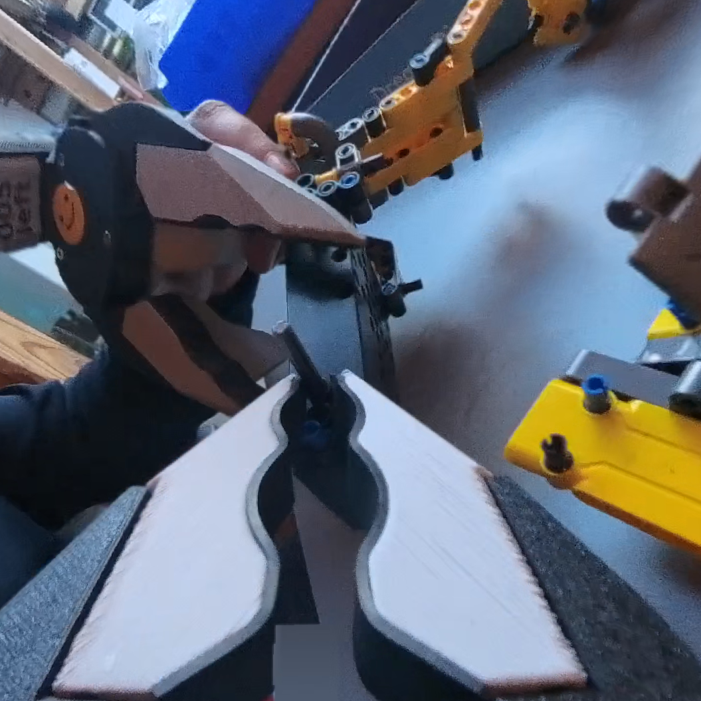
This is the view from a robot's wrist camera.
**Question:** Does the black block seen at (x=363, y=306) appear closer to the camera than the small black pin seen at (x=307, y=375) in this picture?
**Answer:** No

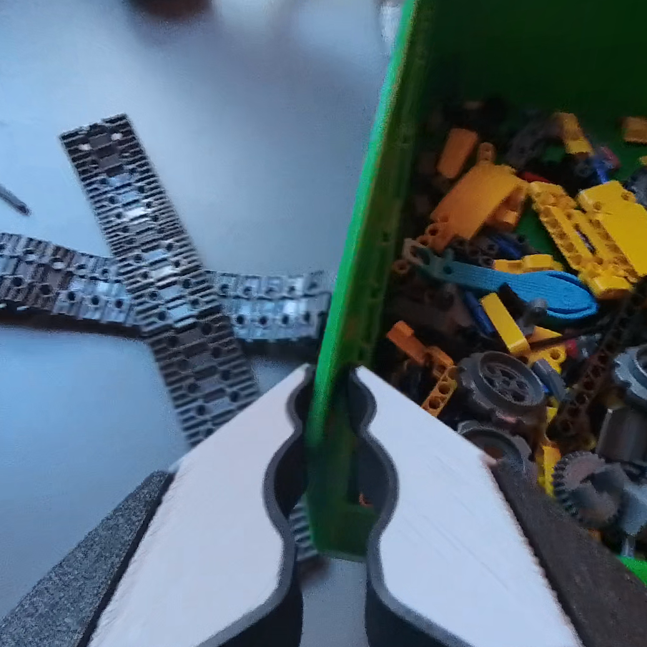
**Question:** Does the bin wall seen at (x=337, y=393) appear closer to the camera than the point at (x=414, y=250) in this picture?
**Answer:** Yes

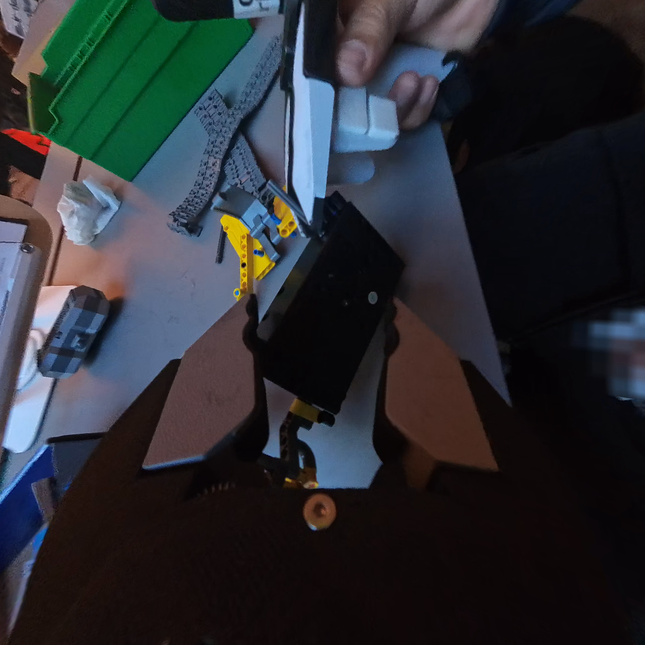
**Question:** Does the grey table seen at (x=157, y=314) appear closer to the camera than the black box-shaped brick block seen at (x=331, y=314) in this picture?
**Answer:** No

